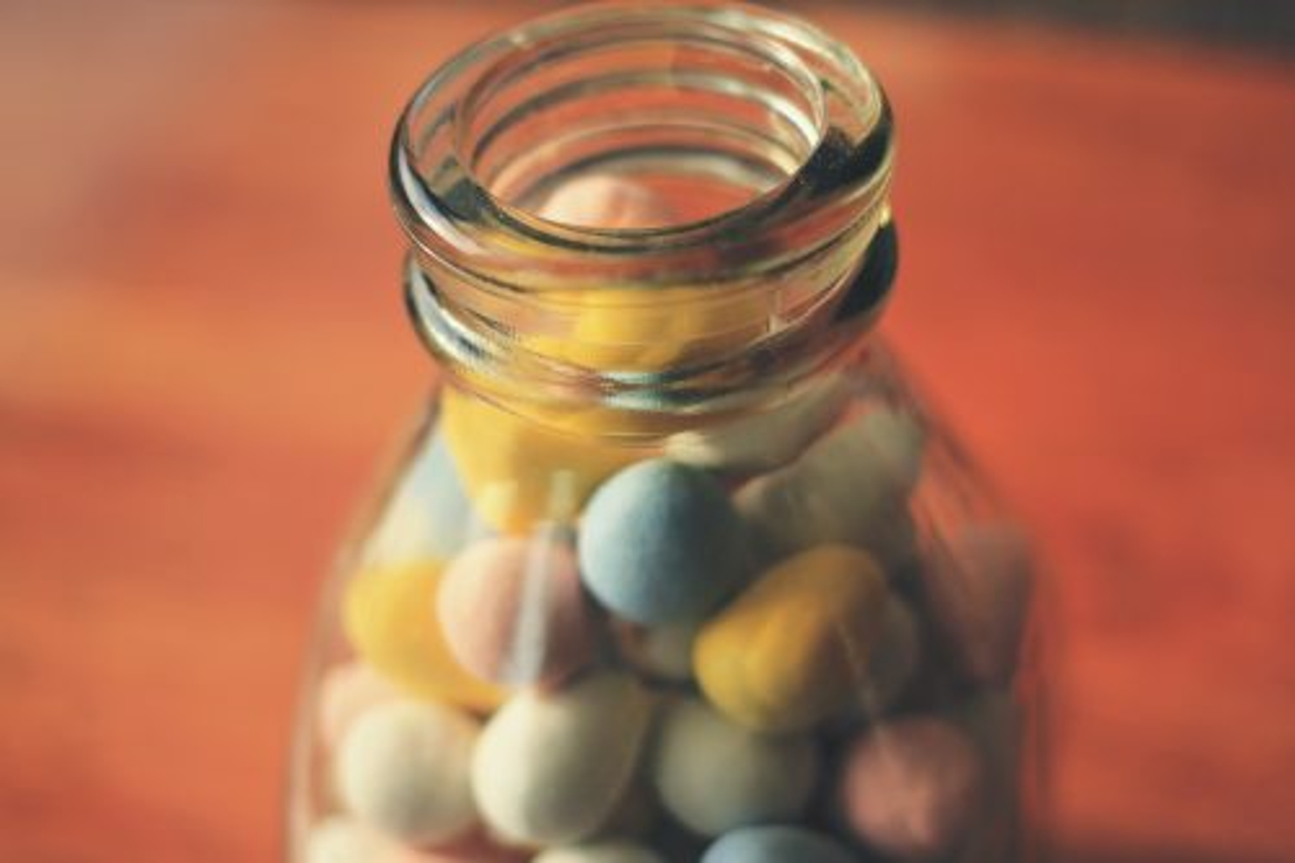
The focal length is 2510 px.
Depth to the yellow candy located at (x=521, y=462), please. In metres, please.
Roughly 0.274 metres from the viewpoint.

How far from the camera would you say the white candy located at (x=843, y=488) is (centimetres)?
Its depth is about 27.6 centimetres.

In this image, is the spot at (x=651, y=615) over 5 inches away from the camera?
Yes.

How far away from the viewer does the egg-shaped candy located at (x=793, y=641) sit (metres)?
Approximately 0.266 metres.

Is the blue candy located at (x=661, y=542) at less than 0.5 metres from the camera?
Yes.

